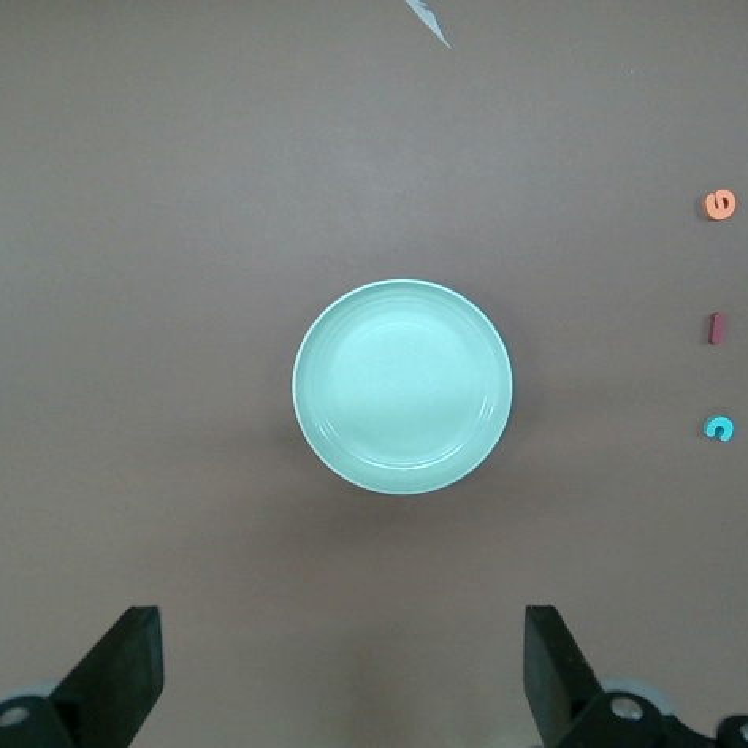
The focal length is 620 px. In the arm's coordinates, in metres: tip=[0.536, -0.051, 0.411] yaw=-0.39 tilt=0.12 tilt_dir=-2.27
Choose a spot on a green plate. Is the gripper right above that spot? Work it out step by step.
Green plate: at (401, 387)
Going straight down, the gripper lands at: (389, 363)
Offset right in the image ≈ 0.011 m
Offset up in the image ≈ -0.022 m
Image right, in the arm's axes = (cos(yaw), sin(yaw)) = (cos(-0.39), sin(-0.39)) = (0.925, -0.380)
Image up, in the arm's axes = (-sin(yaw), cos(yaw)) = (0.380, 0.925)
Move = offset right × image right + offset up × image up = 0.011 × (0.925, -0.380) + (-0.022) × (0.380, 0.925) = (0.002, -0.025) m
New position = tip + move = (0.536, -0.051) + (0.002, -0.025) = (0.538, -0.076) m
Length of the move = √(0.002² + (-0.025)²) = 0.025 m
Lined up (within 0.02 m)? 0.025 ≥ 0.02, so no
